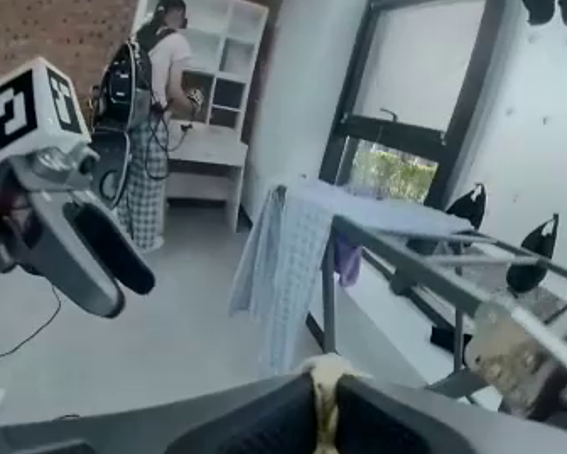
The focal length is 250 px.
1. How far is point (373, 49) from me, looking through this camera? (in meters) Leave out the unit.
1.36
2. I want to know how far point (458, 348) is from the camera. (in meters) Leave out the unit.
0.49
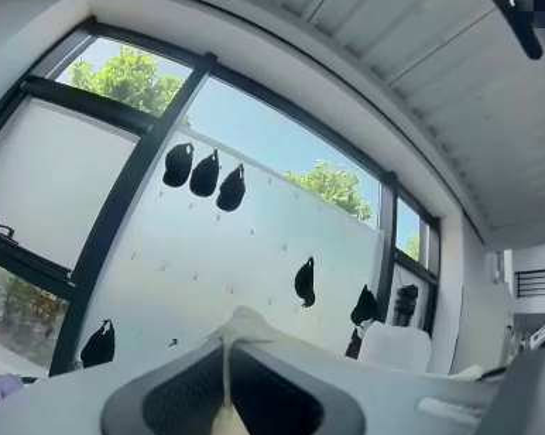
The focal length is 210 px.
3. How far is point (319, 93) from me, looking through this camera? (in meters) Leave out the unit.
1.32
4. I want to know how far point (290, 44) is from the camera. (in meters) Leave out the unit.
1.14
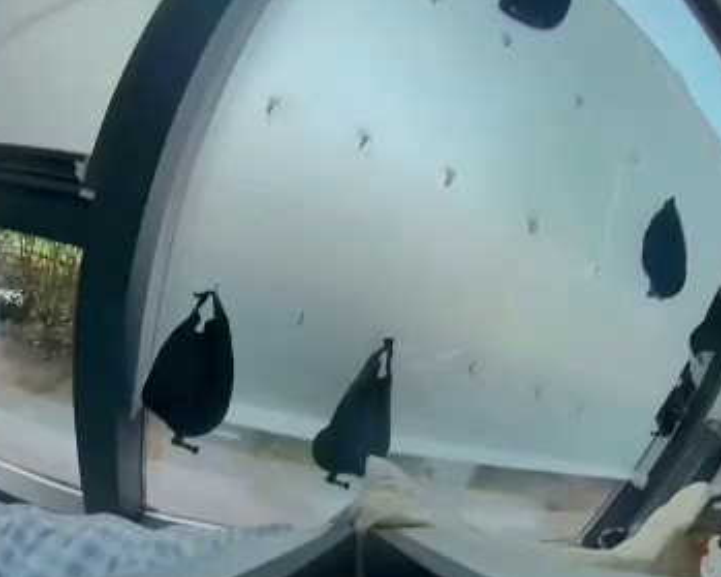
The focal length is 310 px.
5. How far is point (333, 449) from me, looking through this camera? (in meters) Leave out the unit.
0.51
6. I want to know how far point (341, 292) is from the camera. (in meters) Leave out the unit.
0.52
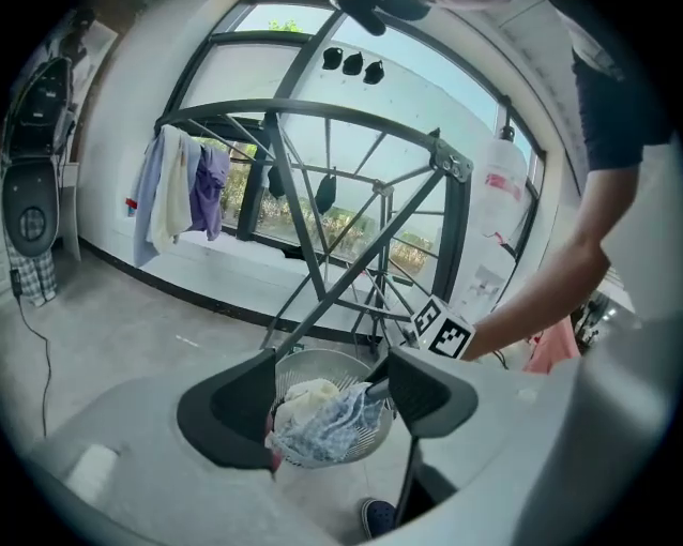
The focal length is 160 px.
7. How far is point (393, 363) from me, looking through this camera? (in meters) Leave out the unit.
0.08
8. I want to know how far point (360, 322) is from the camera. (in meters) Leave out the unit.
0.93
